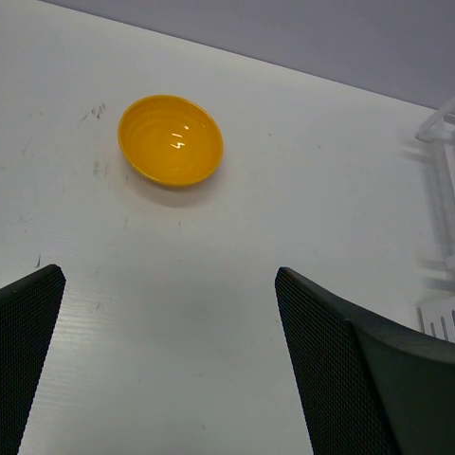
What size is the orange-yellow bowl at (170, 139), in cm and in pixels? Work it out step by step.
Real span ≈ 12.7 cm
Edges: (118, 140), (222, 140)
Span in pixels = 222 - 118 = 104 px
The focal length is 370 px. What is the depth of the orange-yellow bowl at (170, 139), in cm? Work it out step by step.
Distance from the camera = focal length * real span / span in pixels = 370 * 12.7 / 104 = 45.2 cm
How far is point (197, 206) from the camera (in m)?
0.46
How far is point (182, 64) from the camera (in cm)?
54.5
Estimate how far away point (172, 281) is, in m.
0.42
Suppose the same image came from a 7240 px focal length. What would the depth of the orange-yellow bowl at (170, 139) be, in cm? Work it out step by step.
Distance from the camera = focal length * real span / span in pixels = 7240 * 12.7 / 104 = 884.1 cm
